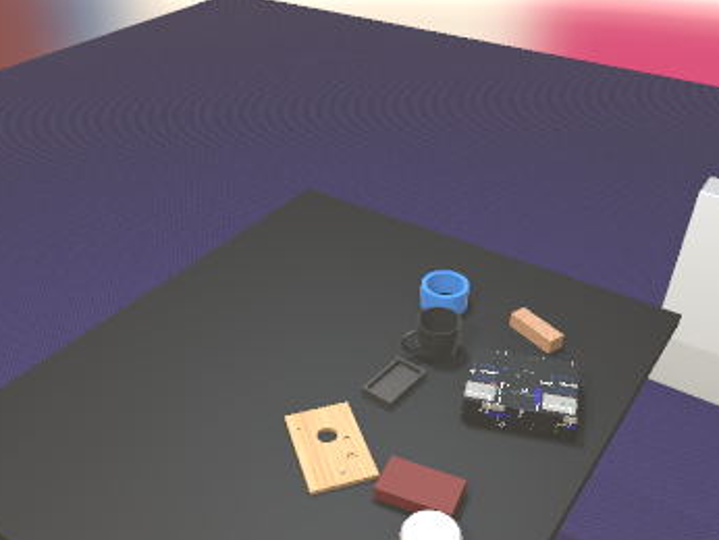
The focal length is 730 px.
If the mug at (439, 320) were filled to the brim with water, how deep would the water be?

60 millimetres

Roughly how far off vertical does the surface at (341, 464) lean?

88 deg

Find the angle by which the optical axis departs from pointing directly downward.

56 deg

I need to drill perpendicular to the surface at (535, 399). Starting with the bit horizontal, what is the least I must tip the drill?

89 deg

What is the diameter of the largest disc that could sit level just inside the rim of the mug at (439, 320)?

75 millimetres

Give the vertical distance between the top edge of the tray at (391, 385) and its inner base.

11 millimetres

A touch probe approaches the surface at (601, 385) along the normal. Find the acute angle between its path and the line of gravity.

0 deg

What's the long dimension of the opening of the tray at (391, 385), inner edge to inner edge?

95 millimetres

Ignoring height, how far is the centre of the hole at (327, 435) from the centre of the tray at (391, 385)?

170 millimetres

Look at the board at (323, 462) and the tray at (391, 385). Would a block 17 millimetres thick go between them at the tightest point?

yes

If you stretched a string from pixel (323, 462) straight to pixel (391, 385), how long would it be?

211 millimetres

